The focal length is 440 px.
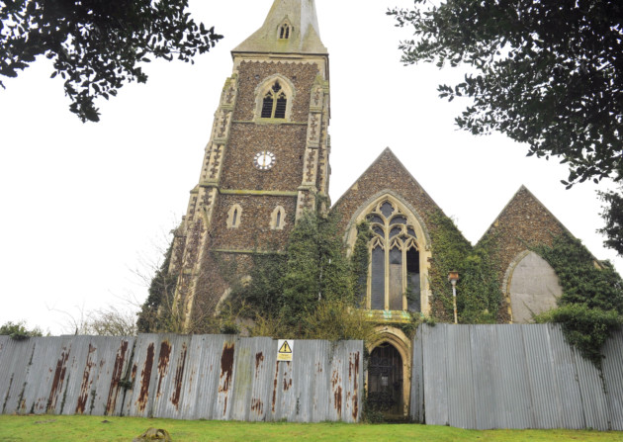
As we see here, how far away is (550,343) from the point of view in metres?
10.4

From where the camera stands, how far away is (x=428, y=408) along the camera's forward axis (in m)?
10.2

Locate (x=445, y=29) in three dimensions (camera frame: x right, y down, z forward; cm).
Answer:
(248, -355, 815)

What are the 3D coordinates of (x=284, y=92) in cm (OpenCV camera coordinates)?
(-151, -714, 2444)

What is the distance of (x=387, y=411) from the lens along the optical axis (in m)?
15.3

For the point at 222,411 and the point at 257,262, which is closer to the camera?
the point at 222,411

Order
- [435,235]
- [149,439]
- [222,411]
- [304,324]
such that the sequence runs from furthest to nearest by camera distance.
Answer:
[435,235] > [304,324] > [222,411] > [149,439]

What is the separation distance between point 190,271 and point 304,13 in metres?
20.6

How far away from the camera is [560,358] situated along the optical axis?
33.6 ft

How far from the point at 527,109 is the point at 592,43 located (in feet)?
3.86

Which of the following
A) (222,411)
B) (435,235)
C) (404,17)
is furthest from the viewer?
(435,235)

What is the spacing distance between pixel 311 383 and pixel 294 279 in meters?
6.76

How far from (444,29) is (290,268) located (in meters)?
11.7

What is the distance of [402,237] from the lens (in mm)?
19484

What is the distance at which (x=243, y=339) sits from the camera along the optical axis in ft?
37.9

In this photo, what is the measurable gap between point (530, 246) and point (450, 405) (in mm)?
10942

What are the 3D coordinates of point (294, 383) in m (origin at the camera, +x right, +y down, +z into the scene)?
(-0.43, 4.05, 10.99)

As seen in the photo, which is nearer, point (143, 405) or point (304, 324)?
point (143, 405)

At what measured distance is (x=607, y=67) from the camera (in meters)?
6.40

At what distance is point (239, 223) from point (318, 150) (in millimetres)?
5366

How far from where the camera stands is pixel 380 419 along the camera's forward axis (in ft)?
36.2

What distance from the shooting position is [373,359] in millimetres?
17234

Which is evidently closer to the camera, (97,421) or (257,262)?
(97,421)
